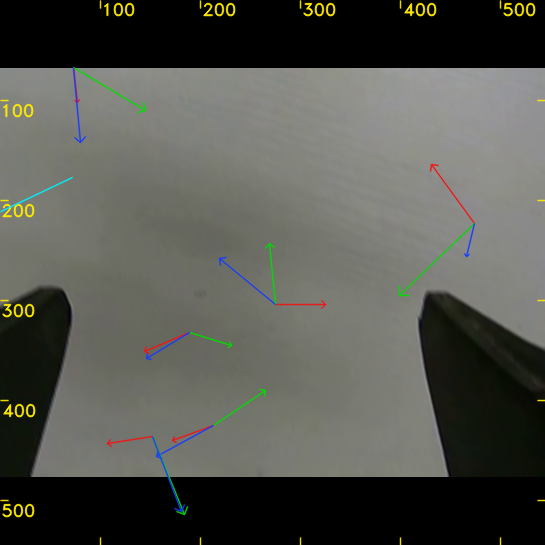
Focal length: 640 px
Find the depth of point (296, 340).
approximately 30.6 cm
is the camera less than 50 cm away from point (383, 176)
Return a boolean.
true
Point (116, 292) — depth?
approximately 29.8 cm
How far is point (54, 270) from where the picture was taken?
approximately 29.5 cm
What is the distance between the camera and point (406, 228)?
approximately 28.6 cm
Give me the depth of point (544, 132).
approximately 27.1 cm
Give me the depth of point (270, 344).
approximately 30.7 cm
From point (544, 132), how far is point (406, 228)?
approximately 7.1 cm
